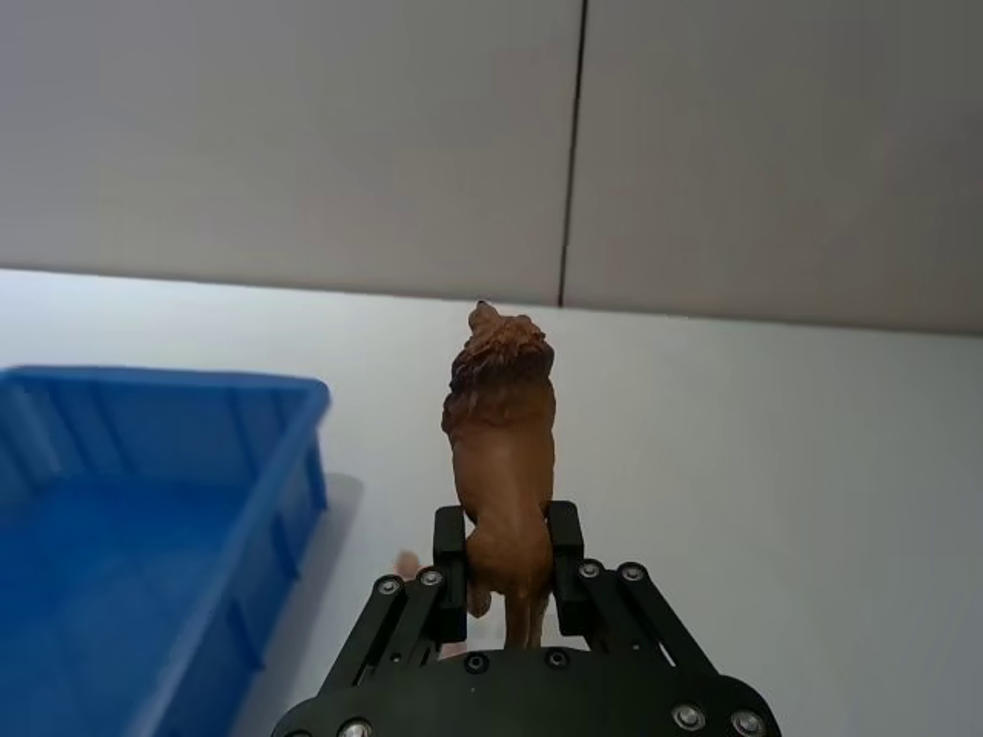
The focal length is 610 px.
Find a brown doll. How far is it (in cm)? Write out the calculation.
Location: (499, 432)
Edge pixels: (453, 475), (553, 475)
Apparent span = 553 - 453 = 100 px
Real span ≈ 2.8 cm
Depth = focal length * real span / apparent span = 610 * 2.8 / 100 = 17.1 cm
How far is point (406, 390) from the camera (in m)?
0.429
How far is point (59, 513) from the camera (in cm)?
32.0
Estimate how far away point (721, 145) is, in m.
0.455
